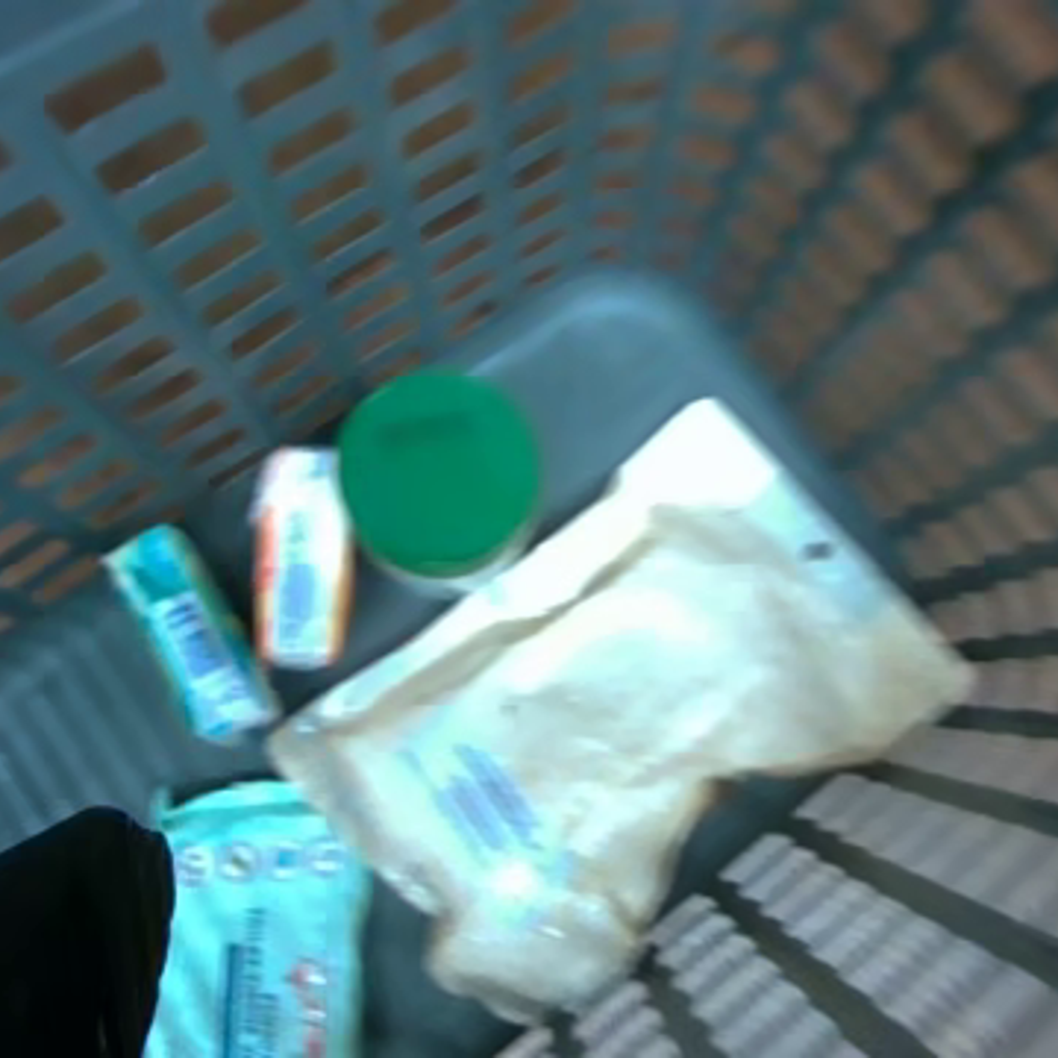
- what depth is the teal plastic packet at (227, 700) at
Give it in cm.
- Relative to the camera, the teal plastic packet at (227, 700) sits at a depth of 32 centimeters.
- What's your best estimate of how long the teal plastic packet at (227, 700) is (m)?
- The longest side of the teal plastic packet at (227, 700) is approximately 0.08 meters.
